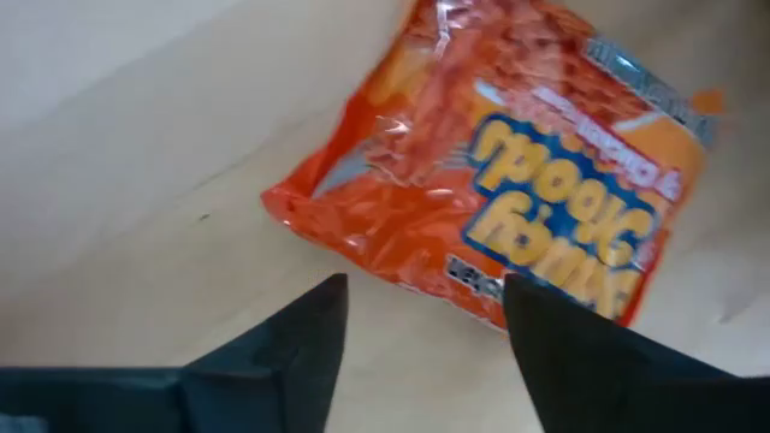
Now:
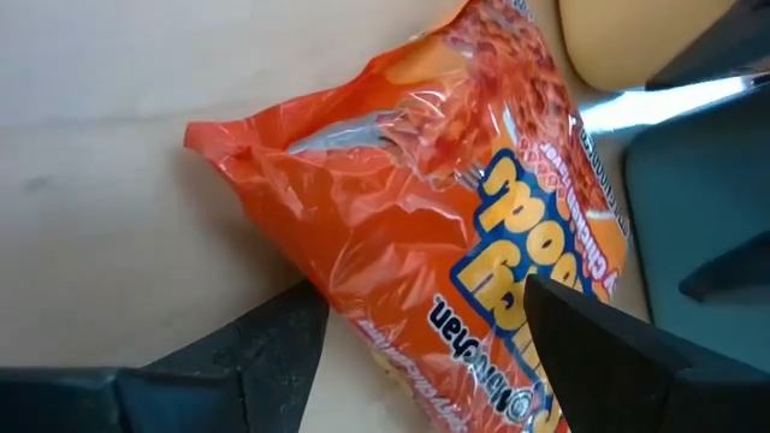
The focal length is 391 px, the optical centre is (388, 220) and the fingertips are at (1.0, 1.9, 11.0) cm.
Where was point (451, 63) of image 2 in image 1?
[413, 67]
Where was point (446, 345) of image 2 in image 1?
[466, 287]
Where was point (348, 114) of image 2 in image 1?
[347, 147]
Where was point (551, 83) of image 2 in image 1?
[531, 22]
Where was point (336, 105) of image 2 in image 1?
[338, 141]
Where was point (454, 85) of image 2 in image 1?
[414, 93]
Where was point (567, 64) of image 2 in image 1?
out of view
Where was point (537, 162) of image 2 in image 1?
[531, 109]
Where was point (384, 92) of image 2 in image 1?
[367, 117]
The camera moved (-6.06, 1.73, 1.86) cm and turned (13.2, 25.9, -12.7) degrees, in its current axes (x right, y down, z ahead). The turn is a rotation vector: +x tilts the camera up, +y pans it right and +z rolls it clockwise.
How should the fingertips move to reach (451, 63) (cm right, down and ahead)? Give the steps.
Match in image 1: (413, 67)
Lens distortion: small
Corrected for the turn = (413, 67) rotated by (-13.2, -25.9, 12.7) degrees = (257, 148)
Disparity in x = 257 − 451 = -194 px
Pixels from centre = 257 − 388 = -131 px
Depth = (focal length × move right − pixels from centre × move ahead) ÷ disparity = (391 × (-6.06) − (-131) × 1.86) ÷ (-194) = (-2369.46 − (-243.66)) ÷ (-194) = -2125.8 ÷ (-194) = 11.0 cm
Right of the camera = (x − centre x) × depth ÷ focal length = (451 − 388) × 11.0 ÷ 391 = 1.8 cm
Down from the camera = (y − centre y) × depth ÷ focal length = (63 − 220) × 11.0 ÷ 391 = -4.4 cm
From the fingertips = (right, down, depth) − fingertips = (1.8, -4.4, 11.0) − (1.0, 1.9, 11.0) = (0.8, -6.3, 0.0) cm
Between the fingers? no
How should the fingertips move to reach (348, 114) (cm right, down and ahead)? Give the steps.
Match in image 1: (347, 147)
Lens distortion: small
Corrected for the turn = (347, 147) rotated by (-13.2, -25.9, 12.7) degrees = (159, 205)
Disparity in x = 159 − 348 = -189 px
Pixels from centre = 159 − 388 = -229 px
Depth = (focal length × move right − pixels from centre × move ahead) ÷ disparity = (391 × (-6.06) − (-229) × 1.86) ÷ (-189) = (-2369.46 − (-425.94)) ÷ (-189) = -1943.52 ÷ (-189) = 10.3 cm
Right of the camera = (x − centre x) × depth ÷ focal length = (348 − 388) × 10.3 ÷ 391 = -1.1 cm
Down from the camera = (y − centre y) × depth ÷ focal length = (114 − 220) × 10.3 ÷ 391 = -2.8 cm
From the fingertips = (right, down, depth) − fingertips = (-1.1, -2.8, 10.3) − (1.0, 1.9, 11.0) = (-2.1, -4.7, -0.7) cm
Between the fingers? no
